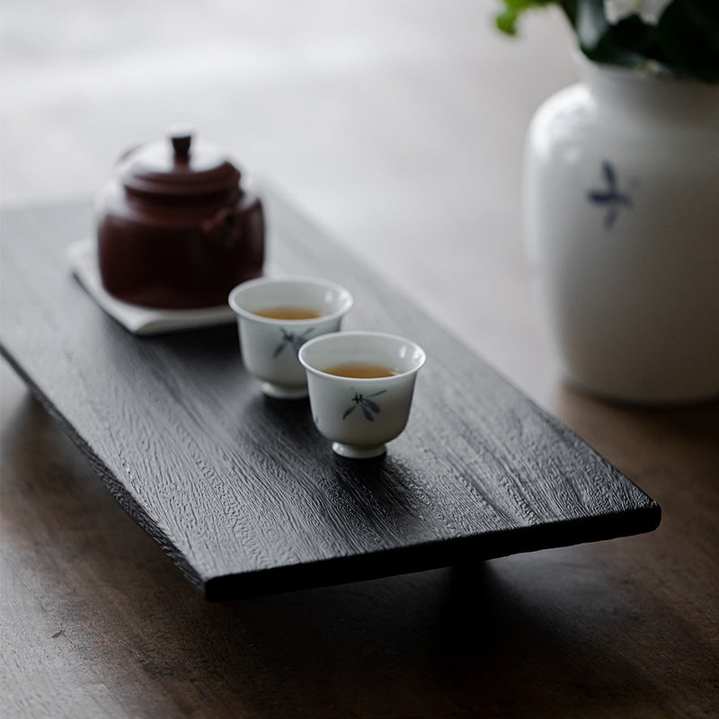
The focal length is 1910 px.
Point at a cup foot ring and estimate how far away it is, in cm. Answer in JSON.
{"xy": [359, 450], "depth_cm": 95.7}
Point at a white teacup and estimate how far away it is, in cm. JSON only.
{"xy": [360, 396], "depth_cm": 93.7}
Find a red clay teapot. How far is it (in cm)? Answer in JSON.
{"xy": [177, 226], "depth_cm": 109.0}
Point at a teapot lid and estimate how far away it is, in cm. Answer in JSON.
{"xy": [178, 166], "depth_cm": 110.2}
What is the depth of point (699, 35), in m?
1.090
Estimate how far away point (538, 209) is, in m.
1.203
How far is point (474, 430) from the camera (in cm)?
99.2
